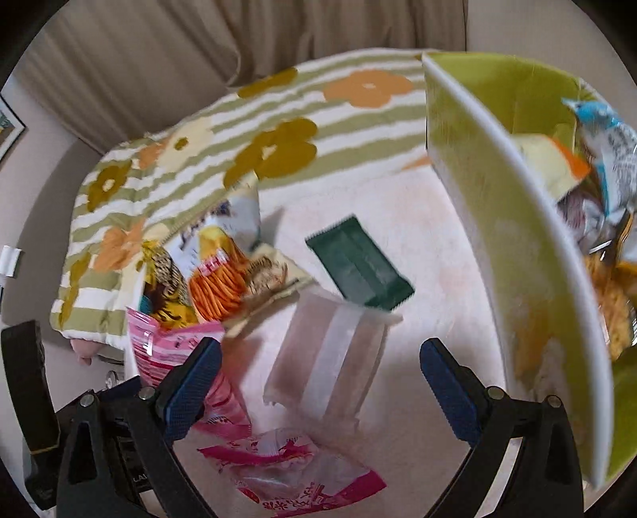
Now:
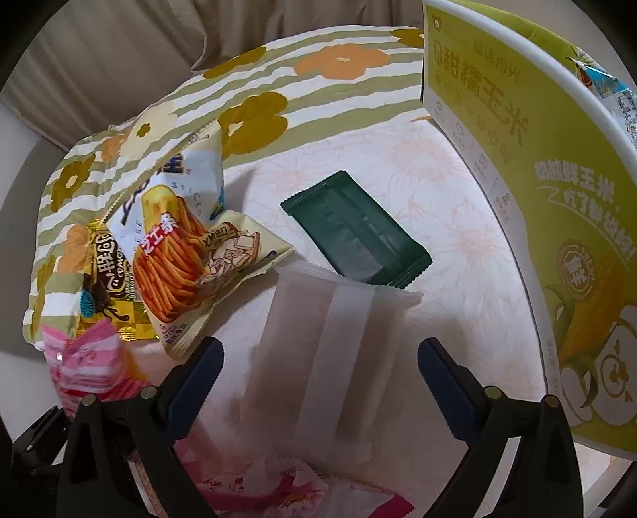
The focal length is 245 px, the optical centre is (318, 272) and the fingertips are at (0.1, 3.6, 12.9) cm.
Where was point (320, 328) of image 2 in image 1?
[323, 336]
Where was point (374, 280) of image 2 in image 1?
[368, 303]
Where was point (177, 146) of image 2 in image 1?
[224, 189]
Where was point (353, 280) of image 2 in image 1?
[353, 302]
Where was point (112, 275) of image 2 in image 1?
[169, 284]
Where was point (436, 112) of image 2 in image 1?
[436, 160]
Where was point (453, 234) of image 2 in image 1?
[434, 271]
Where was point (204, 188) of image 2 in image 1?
[246, 228]
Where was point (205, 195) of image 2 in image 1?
[247, 233]
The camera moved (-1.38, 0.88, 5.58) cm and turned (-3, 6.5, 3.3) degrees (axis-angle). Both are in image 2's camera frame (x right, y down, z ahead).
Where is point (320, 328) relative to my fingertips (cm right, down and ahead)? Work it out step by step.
Same point in image 1: (323, 336)
Lens distortion: small
Without the rotation = (323, 336) rotated by (3, -6.5, -3.3) degrees = (299, 323)
Shift in x = 299 − 320 = -21 px
Pixels from centre = 299 − 318 = -19 px
Depth = (focal length × move right − pixels from centre × move ahead) ÷ shift = (245 × (-1.38) − (-19) × 5.58) ÷ (-21) = (-338.1 − (-106.02)) ÷ (-21) = -232.08 ÷ (-21) = 11.1 cm
Right of the camera = (x − centre x) × depth ÷ focal length = (320 − 318) × 11.1 ÷ 245 = 0.1 cm
Down from the camera = (y − centre y) × depth ÷ focal length = (328 − 272) × 11.1 ÷ 245 = 2.5 cm
Offset = (right, down, depth) − fingertips = (0.1, 2.5, 11.1) − (0.1, 3.6, 12.9) = (0.0, -1.1, -1.8) cm
Between the fingers? maybe
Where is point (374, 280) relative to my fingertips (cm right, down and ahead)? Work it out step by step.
Same point in image 1: (368, 303)
Lens distortion: small
Without the rotation = (368, 303) rotated by (3, -6.5, -3.3) degrees = (341, 288)
Shift in x = 341 − 374 = -33 px
Pixels from centre = 341 − 318 = 23 px
Depth = (focal length × move right − pixels from centre × move ahead) ÷ shift = (245 × (-1.38) − 23 × 5.58) ÷ (-33) = (-338.1 − 128.34) ÷ (-33) = -466.44 ÷ (-33) = 14.1 cm
Right of the camera = (x − centre x) × depth ÷ focal length = (374 − 318) × 14.1 ÷ 245 = 3.2 cm
Down from the camera = (y − centre y) × depth ÷ focal length = (280 − 272) × 14.1 ÷ 245 = 0.5 cm
Offset = (right, down, depth) − fingertips = (3.2, 0.5, 14.1) − (0.1, 3.6, 12.9) = (3.1, -3.1, 1.2) cm
Between the fingers? no
